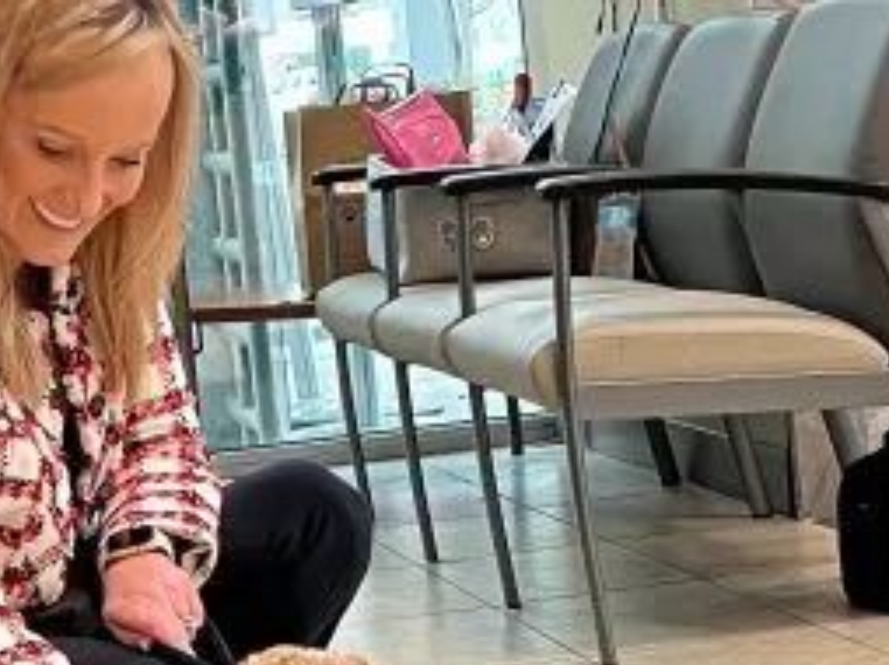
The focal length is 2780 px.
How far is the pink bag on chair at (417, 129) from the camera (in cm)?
517.2
